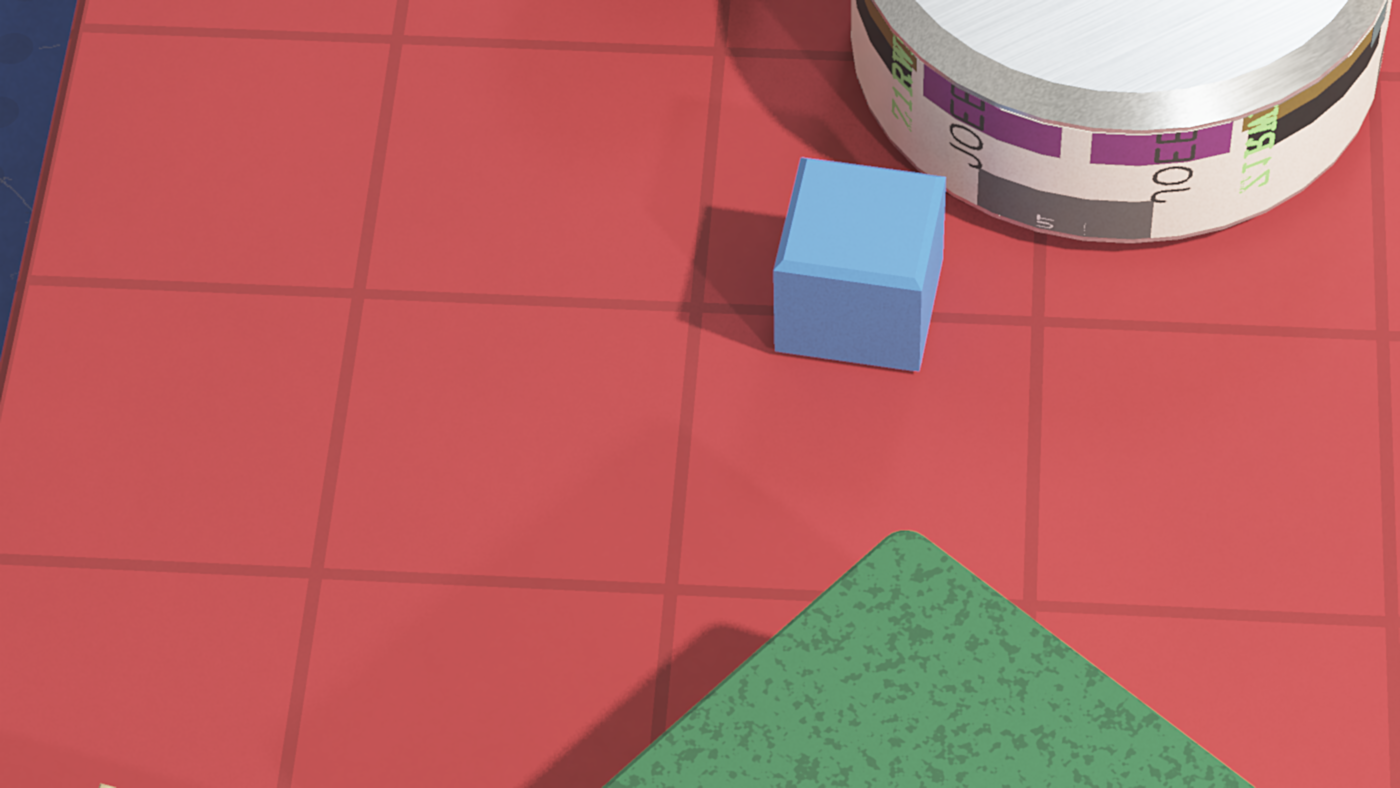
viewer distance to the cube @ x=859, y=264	628 mm.
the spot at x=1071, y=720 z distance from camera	561 mm.
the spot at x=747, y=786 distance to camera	557 mm.
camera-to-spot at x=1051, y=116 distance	633 mm.
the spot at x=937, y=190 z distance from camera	637 mm.
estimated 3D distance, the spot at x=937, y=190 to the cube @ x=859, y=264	19 mm.
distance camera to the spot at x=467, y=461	636 mm.
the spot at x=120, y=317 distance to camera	654 mm.
